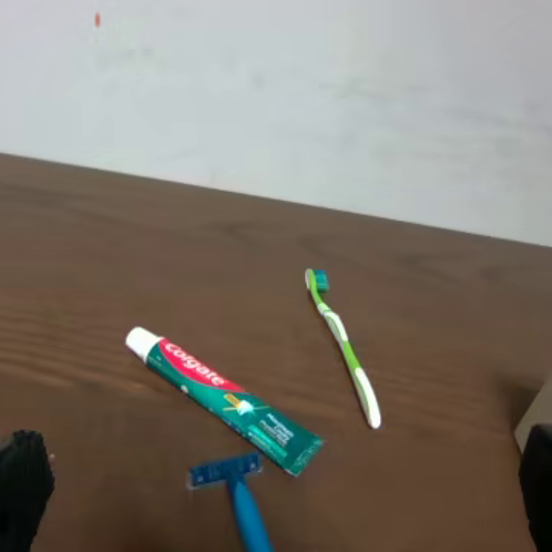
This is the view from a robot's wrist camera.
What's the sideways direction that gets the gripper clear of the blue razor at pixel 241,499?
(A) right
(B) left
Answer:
A
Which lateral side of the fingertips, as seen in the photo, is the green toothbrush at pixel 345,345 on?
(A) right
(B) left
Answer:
A
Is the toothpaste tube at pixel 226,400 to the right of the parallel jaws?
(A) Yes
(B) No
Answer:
B
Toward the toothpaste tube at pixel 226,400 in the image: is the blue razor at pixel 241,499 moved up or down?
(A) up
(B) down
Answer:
A
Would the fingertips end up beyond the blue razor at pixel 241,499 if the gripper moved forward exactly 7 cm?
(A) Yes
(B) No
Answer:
B
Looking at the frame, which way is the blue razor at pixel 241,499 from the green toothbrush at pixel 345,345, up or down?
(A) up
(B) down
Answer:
B
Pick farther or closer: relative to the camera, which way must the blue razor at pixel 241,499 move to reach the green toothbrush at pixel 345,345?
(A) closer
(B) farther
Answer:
B
